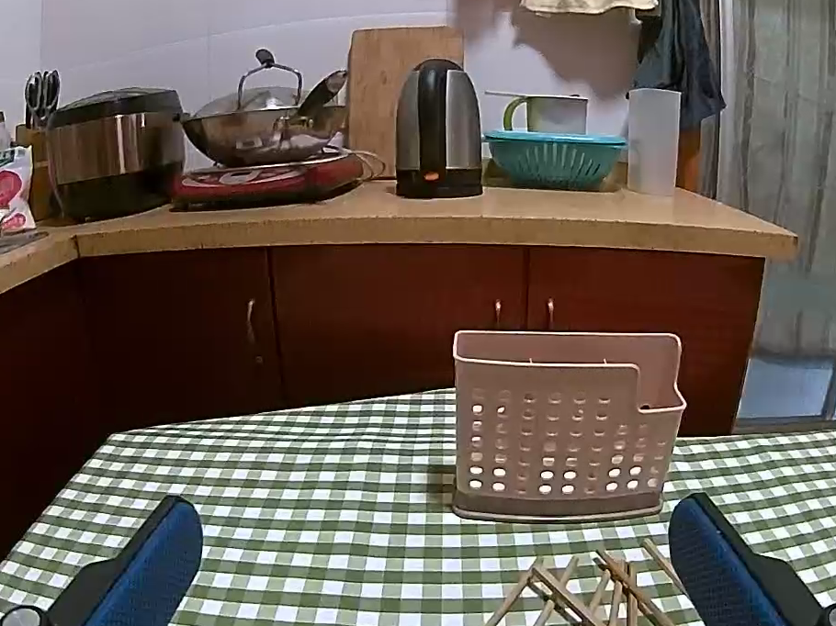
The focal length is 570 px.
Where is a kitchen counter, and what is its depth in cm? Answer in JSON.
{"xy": [437, 219], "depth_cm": 73.9}
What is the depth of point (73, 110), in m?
0.799
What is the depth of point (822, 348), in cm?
161.8
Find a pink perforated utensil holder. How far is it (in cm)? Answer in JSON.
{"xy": [561, 426], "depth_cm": 41.8}
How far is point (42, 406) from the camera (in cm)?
71.5
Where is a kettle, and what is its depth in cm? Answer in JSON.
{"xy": [437, 128], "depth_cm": 84.6}
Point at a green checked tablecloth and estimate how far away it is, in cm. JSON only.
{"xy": [300, 577], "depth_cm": 39.0}
